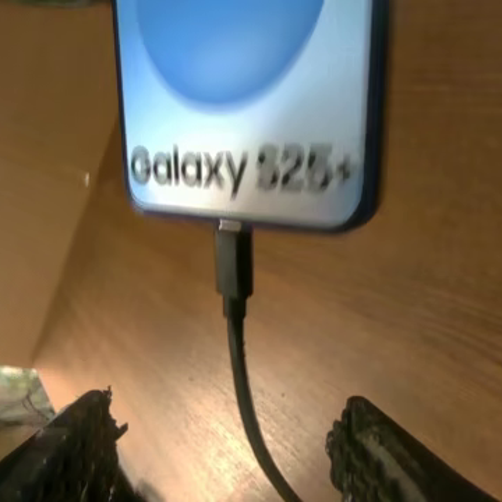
Looking down the gripper's axis, the fingertips are behind the phone seen at (253, 74) by 1.3 in.
The horizontal and vertical correction to target the phone seen at (253, 74) is 0.2 in right and 2.6 in up.
